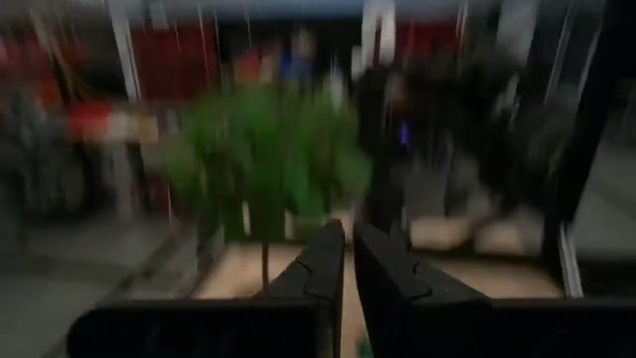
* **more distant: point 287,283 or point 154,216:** point 154,216
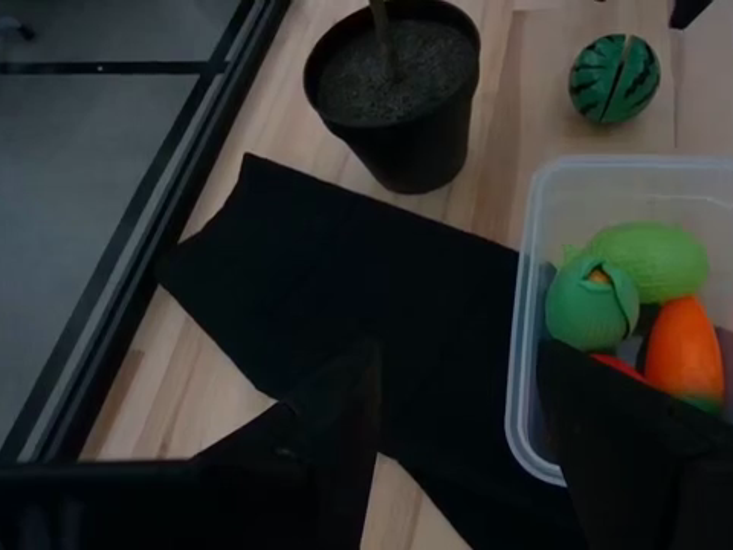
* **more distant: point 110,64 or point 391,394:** point 110,64
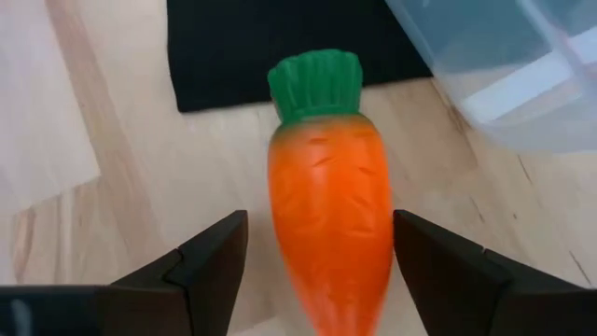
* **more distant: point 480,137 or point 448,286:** point 480,137
